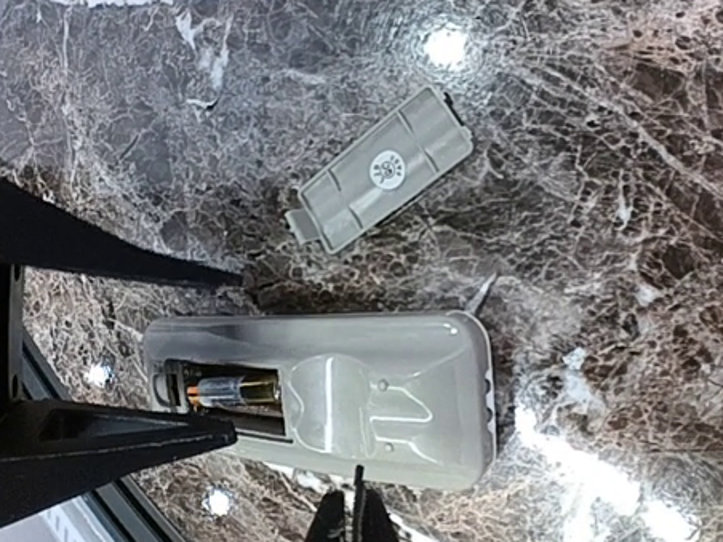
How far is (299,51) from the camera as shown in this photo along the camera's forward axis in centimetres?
16.9

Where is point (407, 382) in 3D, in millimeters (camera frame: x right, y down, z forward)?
(12, 28, 137)

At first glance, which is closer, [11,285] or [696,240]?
[696,240]

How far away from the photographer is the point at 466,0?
0.139 m

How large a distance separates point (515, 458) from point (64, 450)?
121mm

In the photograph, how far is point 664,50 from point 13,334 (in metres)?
0.207

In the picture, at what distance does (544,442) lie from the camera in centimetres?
14.0

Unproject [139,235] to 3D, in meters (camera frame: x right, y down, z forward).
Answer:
(-0.094, -0.014, 0.220)

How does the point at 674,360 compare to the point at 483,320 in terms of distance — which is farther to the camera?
the point at 483,320

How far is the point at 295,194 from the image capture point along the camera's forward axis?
6.89 inches

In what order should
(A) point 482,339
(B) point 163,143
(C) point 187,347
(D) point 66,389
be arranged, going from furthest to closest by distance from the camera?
(D) point 66,389 > (B) point 163,143 > (C) point 187,347 > (A) point 482,339

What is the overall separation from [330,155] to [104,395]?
6.84 inches

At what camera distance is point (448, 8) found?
5.58 inches

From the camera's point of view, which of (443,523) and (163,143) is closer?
(443,523)

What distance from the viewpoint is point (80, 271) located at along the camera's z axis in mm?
124

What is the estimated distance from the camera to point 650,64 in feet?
0.381

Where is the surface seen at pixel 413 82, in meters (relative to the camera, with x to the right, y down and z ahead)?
(0.015, -0.054, 0.150)

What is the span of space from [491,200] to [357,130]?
1.85 inches

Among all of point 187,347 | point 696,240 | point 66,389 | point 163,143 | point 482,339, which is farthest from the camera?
point 66,389

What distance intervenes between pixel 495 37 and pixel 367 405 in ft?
0.342

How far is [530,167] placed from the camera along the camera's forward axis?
0.445 ft

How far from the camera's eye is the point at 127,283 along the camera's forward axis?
228 mm

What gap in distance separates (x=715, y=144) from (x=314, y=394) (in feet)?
0.407
